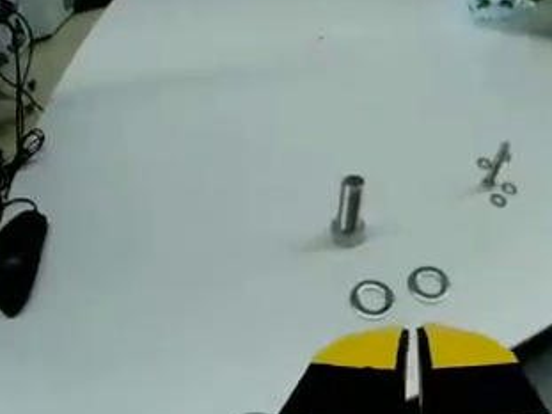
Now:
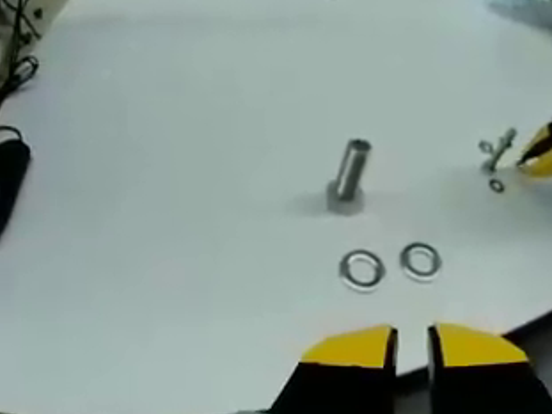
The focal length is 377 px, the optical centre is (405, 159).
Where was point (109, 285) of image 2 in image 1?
[134, 336]
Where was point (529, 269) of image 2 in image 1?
[538, 276]
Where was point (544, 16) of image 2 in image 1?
[531, 23]
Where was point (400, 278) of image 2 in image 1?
[409, 302]
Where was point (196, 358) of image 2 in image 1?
[221, 396]
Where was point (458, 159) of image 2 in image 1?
[457, 178]
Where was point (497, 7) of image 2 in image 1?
[485, 22]
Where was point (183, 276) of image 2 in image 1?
[203, 322]
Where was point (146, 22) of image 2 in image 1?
[142, 85]
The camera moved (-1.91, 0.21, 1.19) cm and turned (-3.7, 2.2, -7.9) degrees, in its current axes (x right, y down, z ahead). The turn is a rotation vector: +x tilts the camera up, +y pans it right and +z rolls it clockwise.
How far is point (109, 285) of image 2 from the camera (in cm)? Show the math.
Match in image 1: (134, 336)
Lens distortion: too large to triangulate
Estimated depth: about 19.7 cm
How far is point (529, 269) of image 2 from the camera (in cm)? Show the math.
Match in image 1: (538, 276)
Lens distortion: too large to triangulate
Estimated depth: about 33.9 cm
